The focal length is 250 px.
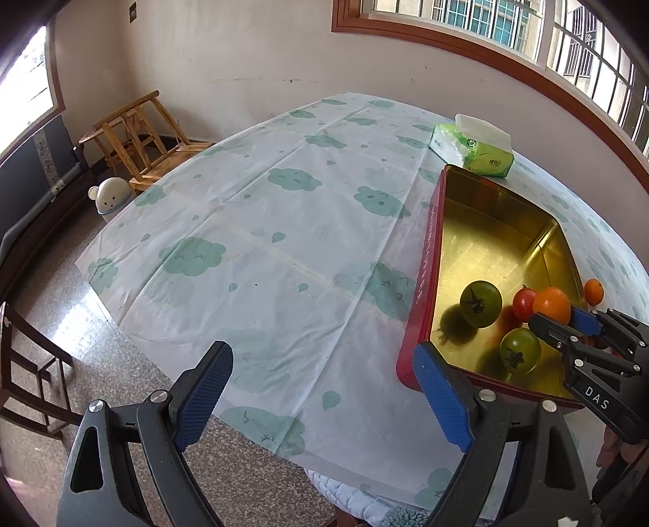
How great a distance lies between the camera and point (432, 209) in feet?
0.754

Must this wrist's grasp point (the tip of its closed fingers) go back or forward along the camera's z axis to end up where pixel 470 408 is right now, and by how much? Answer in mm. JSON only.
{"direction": "back", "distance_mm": 70}

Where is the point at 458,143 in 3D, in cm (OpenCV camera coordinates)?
(20.9, -20.4, 30.6)

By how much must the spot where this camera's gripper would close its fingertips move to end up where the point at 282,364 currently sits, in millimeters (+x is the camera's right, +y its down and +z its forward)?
(-26, 24, 27)

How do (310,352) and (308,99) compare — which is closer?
(310,352)

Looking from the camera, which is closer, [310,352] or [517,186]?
[310,352]

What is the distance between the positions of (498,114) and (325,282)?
2.863 feet

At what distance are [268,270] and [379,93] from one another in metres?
0.895

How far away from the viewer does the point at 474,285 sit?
16.5 cm

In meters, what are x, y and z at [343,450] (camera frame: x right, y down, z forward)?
(0.013, 0.108, 0.126)

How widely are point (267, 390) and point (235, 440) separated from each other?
0.664 meters

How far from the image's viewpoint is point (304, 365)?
0.158 metres

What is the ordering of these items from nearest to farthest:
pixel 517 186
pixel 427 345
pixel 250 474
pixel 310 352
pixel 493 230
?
1. pixel 427 345
2. pixel 310 352
3. pixel 493 230
4. pixel 517 186
5. pixel 250 474

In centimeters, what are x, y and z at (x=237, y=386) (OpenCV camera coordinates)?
(-5.6, 7.3, 14.7)

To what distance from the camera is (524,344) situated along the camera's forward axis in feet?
0.438

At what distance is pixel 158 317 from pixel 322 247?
6.09 inches

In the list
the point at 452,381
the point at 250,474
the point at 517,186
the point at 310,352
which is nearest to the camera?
the point at 452,381

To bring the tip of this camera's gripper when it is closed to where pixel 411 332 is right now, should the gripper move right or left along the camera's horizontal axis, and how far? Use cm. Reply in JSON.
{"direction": "right", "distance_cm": 5.7}

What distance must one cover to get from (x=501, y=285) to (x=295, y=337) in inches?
7.98

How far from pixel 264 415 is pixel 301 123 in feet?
1.500

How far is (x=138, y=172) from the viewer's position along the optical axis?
819 millimetres

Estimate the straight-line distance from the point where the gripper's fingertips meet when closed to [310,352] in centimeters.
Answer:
3.8

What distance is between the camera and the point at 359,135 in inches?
14.82

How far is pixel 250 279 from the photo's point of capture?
7.71 inches

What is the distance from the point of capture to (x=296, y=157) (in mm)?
315

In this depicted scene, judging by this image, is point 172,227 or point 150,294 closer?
point 150,294

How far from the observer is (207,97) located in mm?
1117
